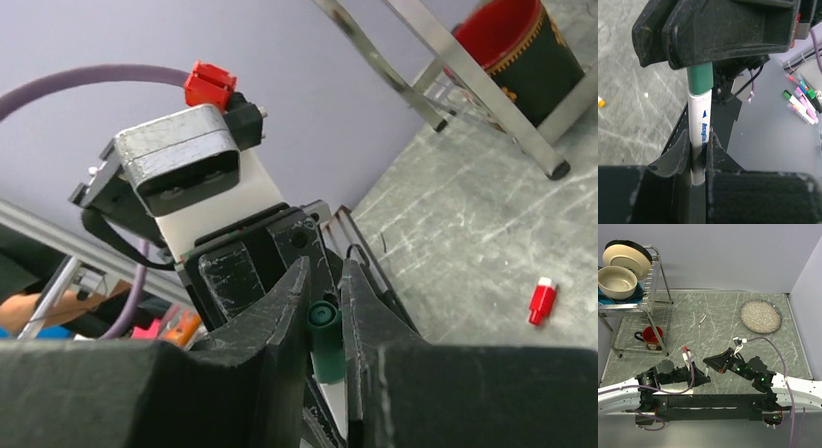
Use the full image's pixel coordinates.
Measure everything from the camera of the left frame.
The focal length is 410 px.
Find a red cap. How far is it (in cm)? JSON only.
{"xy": [541, 301], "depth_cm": 34.0}
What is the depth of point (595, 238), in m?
0.344
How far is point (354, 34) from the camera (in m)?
0.520
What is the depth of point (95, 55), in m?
0.582
